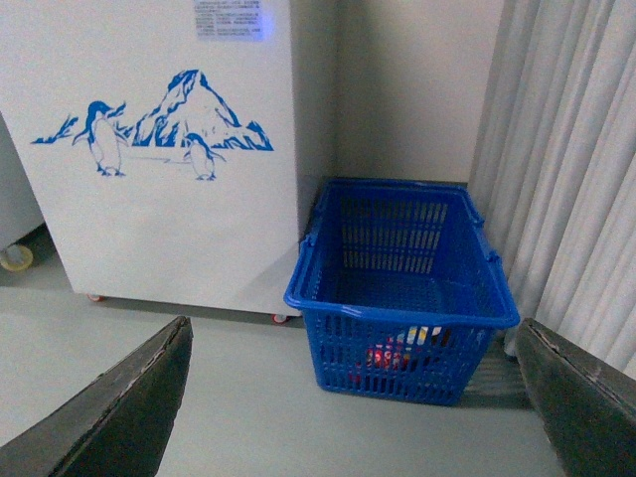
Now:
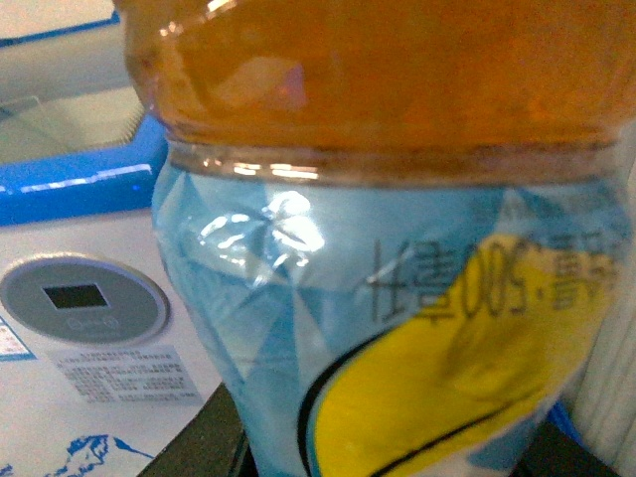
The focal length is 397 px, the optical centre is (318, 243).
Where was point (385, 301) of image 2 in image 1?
out of view
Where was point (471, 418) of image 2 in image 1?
out of view
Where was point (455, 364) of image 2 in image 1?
out of view
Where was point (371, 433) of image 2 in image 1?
out of view
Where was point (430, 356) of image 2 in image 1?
out of view
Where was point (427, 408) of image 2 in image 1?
out of view
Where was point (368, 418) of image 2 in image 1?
out of view
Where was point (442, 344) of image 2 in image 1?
out of view
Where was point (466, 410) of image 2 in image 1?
out of view
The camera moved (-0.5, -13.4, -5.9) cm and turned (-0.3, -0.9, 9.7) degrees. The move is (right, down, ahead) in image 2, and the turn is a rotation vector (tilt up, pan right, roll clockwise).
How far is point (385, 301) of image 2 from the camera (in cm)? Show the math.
In image 1: out of view, so can't triangulate
Estimated depth ≈ 9.7 cm
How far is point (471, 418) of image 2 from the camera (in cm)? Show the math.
In image 1: out of view, so can't triangulate
Estimated depth ≈ 8.0 cm
